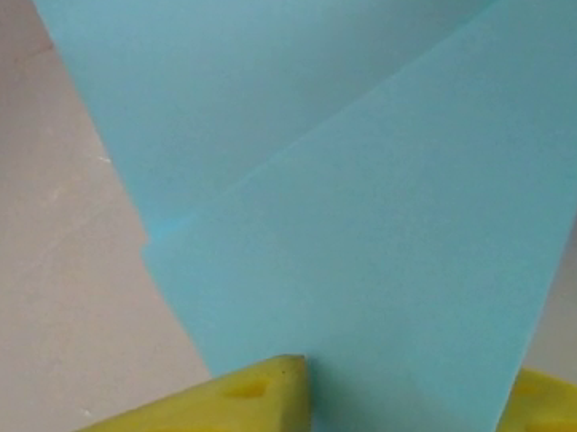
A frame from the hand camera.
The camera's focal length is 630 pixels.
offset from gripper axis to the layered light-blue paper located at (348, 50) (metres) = left: 0.01 / up: 0.04
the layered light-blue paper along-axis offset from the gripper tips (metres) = 0.04
